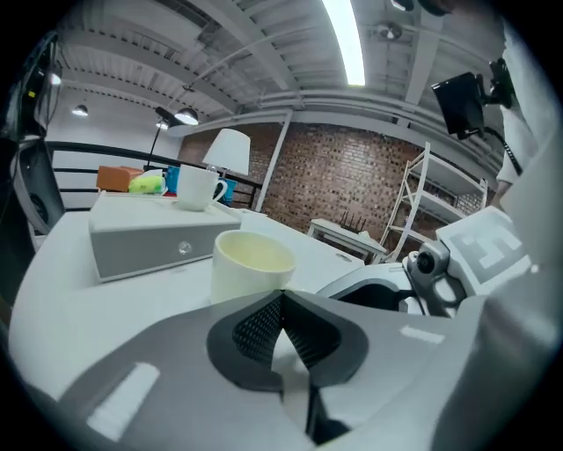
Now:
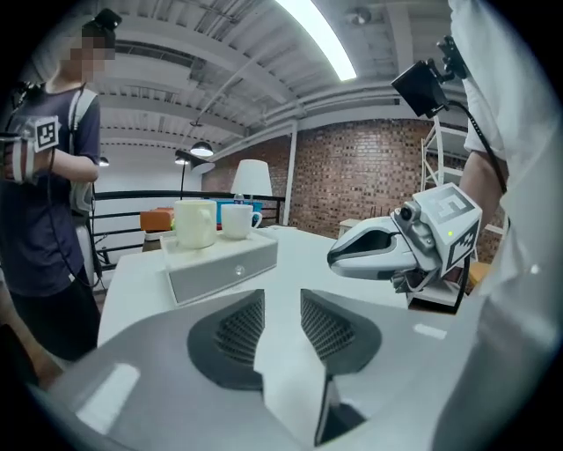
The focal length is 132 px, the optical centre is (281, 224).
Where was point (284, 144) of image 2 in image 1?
[274, 132]
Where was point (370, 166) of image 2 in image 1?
[352, 174]
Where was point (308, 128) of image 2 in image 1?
[302, 121]
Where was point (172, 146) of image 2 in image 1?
[158, 107]
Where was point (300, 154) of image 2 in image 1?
[287, 145]
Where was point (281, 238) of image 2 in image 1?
[245, 219]
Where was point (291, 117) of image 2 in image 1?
[288, 106]
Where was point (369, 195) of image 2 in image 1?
[345, 201]
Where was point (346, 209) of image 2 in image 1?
[319, 208]
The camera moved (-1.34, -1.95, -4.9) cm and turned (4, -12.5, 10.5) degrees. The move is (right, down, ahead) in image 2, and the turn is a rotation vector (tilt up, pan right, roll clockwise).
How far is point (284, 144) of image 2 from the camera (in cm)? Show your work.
In image 1: (274, 132)
Lens distortion: too large to triangulate
Depth ≈ 261.1 cm
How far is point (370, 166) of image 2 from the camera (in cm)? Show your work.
In image 1: (352, 174)
Lens distortion: too large to triangulate
Depth ≈ 167.3 cm
